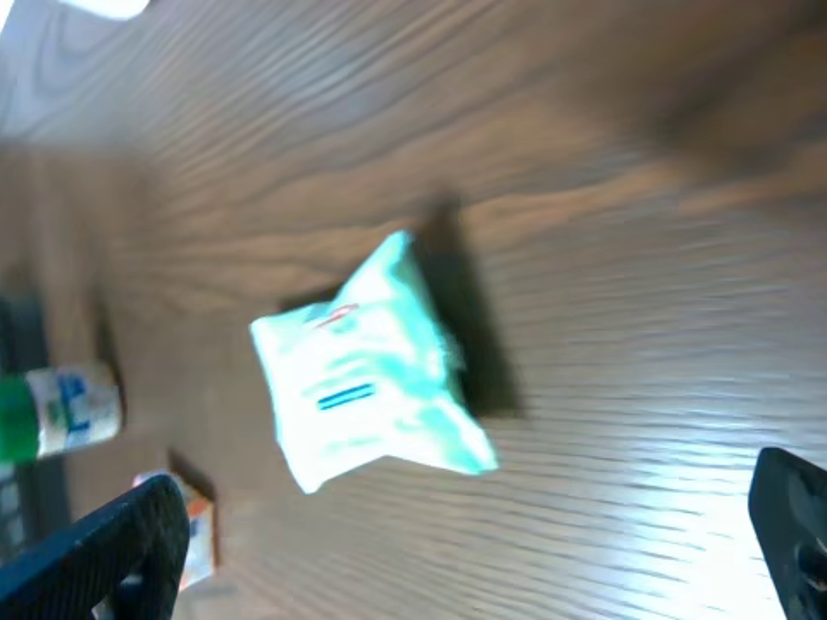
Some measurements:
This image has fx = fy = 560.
hmm, the green-lidded jar near <50, 407>... left of my hand or right? Answer: Left, as far as I can tell.
Tell me how far the end effector's fingertips are from the packet near <360, 359>. Answer: I'd put it at 11.0 cm.
What's the approach-axis offset to the green-lidded jar near <50, 407> from the fingertips? Answer: Looks like 27.6 cm.
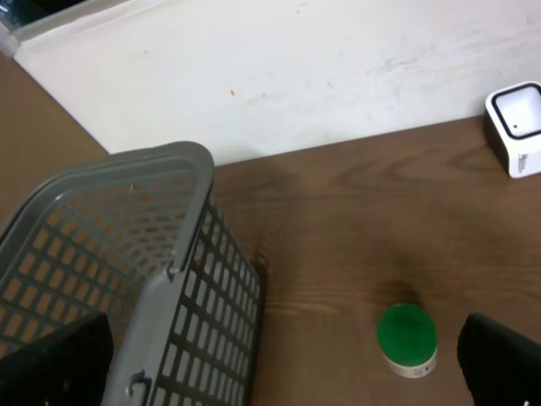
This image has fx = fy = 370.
hmm, the green-lidded jar near <406, 326>... left of my hand or right? Answer: Right, as far as I can tell.
What's the approach-axis offset to the green-lidded jar near <406, 326> from the fingertips? Answer: Looks like 24.1 cm.
